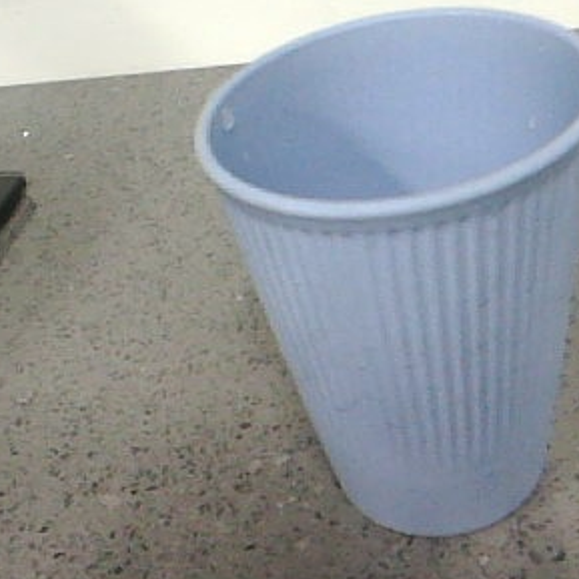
Please work out how wide the light-blue ribbed cup near (x=399, y=159) is. (in mm)
A gripper closing on the light-blue ribbed cup near (x=399, y=159) needs an opening of about 69 millimetres.
How long is the light-blue ribbed cup near (x=399, y=159) (mm)?
Tip to tip, the light-blue ribbed cup near (x=399, y=159) measures about 112 millimetres.
